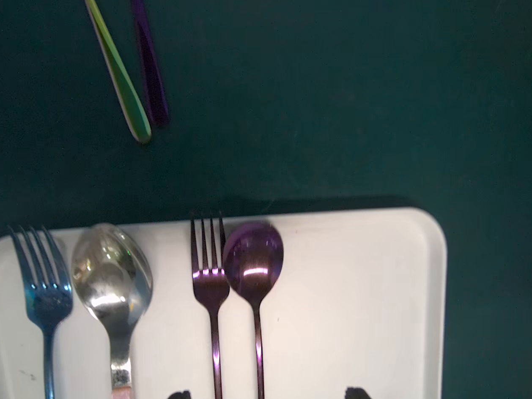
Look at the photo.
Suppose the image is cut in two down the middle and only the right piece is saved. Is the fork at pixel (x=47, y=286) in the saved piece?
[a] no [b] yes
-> a
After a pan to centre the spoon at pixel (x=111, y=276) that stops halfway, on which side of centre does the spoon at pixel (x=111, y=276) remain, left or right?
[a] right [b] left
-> b
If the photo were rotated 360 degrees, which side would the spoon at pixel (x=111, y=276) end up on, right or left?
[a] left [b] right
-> a
